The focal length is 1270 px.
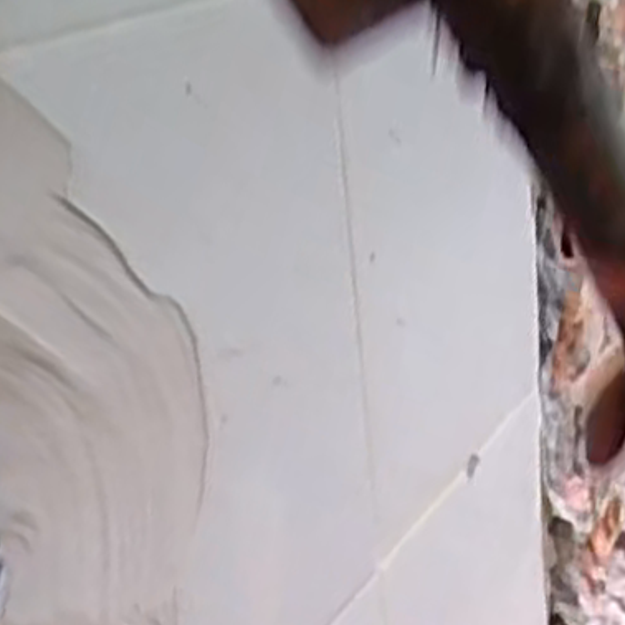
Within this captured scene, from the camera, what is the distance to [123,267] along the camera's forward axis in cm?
49.3

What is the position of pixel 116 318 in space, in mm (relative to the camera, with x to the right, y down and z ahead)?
(-74, 2, 495)

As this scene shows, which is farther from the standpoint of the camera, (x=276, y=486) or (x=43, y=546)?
(x=276, y=486)

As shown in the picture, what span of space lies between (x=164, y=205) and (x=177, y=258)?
23mm

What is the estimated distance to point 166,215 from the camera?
0.513 meters

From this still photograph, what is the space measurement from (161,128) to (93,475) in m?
0.137

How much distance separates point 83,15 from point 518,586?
0.647 m

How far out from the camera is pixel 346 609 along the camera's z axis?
0.683 meters

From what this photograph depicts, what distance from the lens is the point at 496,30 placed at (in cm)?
31.4

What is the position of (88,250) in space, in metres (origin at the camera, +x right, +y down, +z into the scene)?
(-0.081, -0.023, 0.477)

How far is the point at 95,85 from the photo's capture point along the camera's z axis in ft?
1.550

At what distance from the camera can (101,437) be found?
0.497 meters

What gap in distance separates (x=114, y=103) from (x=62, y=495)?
0.147 m

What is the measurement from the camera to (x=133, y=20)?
489mm

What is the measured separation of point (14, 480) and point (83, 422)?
0.122 feet

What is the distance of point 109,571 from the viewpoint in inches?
20.16

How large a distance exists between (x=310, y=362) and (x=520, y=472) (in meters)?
0.381

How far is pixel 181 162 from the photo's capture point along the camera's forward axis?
1.706 feet

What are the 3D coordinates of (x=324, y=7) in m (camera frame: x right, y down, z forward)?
(0.003, -0.077, 0.325)
